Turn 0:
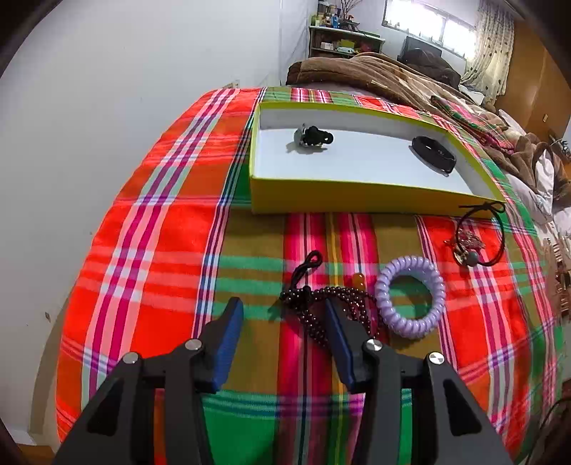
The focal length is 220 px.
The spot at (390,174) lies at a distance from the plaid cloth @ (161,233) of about 215 millimeters.
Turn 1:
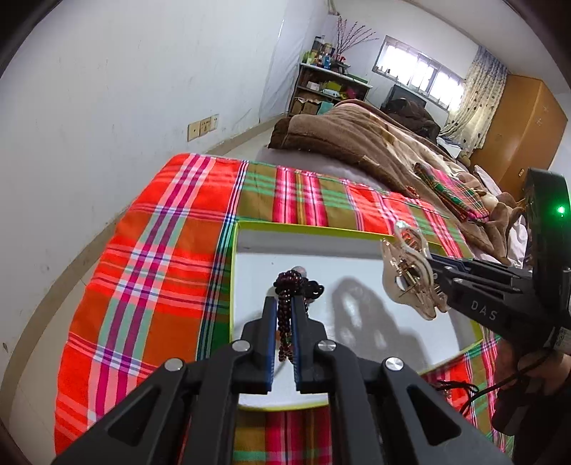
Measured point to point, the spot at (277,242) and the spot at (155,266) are 118 millimeters apart.
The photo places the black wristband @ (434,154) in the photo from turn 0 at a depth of 199 millimeters.
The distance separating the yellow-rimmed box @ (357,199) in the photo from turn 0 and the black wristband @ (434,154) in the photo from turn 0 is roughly 157 millimeters.
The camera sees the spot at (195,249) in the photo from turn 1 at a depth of 196 millimeters.
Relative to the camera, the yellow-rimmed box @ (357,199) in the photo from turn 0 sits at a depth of 148 millimeters.
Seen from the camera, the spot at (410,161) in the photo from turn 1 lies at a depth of 736 millimeters.
